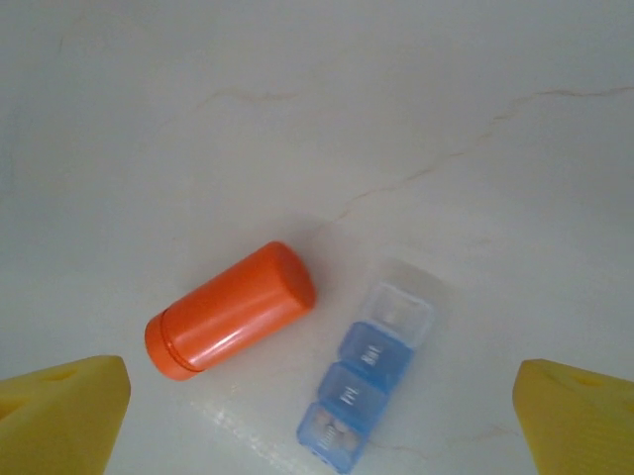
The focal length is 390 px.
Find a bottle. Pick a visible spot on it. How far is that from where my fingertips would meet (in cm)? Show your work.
Where the fingertips would meet: pixel (320, 376), depth ≈ 9.4 cm
Bottle: pixel (230, 308), depth ≈ 23.7 cm
Forward = object depth - fingertip depth = 23.7 - 9.4 = 14.3 cm
Right of the fingertips ≈ -5.3 cm
Down from the fingertips ≈ 1.0 cm
Total distance = √(forward² + right² + down²) = √(14.3² + (-5.3)² + 1.0²) = 15.3 cm
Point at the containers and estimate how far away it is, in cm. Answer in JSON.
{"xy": [369, 381], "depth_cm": 23.2}
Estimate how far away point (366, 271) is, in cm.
26.6
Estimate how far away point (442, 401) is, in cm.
23.7
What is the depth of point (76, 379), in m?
0.08
